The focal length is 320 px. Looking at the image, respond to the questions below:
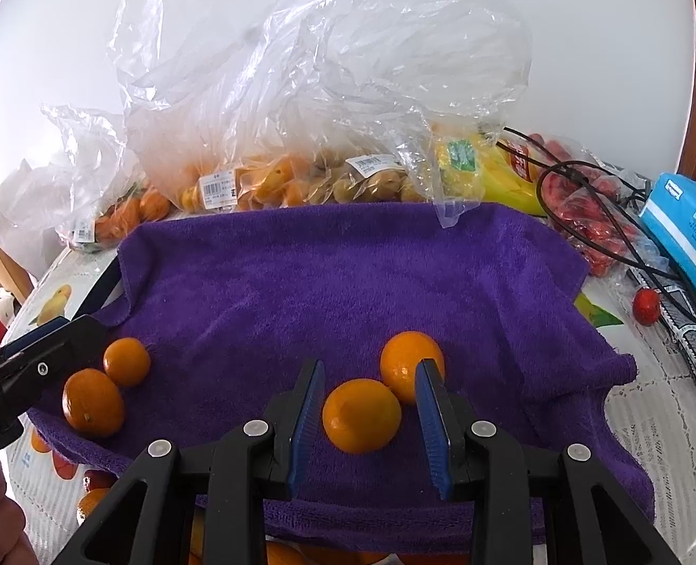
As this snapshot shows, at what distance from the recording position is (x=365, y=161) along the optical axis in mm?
285

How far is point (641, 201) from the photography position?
0.757 feet

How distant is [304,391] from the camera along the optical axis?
0.306 feet

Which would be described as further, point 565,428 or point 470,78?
point 470,78

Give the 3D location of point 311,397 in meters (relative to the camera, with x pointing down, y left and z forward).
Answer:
(0.035, 0.011, 0.095)

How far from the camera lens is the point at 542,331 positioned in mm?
142

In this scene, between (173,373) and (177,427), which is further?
(173,373)

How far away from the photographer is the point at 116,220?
0.31 metres

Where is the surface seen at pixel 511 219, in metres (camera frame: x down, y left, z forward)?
(-0.044, -0.113, 0.202)

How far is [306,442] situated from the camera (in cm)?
8.1

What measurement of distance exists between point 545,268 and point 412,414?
114 mm

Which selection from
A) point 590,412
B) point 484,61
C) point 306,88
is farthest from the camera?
point 306,88

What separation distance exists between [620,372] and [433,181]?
15.5 cm

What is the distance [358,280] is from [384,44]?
17.2 cm

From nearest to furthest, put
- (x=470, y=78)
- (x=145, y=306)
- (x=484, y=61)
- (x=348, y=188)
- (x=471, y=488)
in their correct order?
(x=471, y=488) < (x=484, y=61) < (x=470, y=78) < (x=145, y=306) < (x=348, y=188)

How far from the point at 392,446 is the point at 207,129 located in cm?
28.3

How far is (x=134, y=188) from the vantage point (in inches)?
12.99

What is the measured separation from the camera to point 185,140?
25.0 cm

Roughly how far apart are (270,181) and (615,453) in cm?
32.5

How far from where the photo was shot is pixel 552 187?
0.760 ft

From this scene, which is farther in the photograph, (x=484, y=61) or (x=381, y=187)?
(x=381, y=187)

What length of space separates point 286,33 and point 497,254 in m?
0.21

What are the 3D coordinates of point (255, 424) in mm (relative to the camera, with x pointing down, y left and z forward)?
(37, 24, 76)
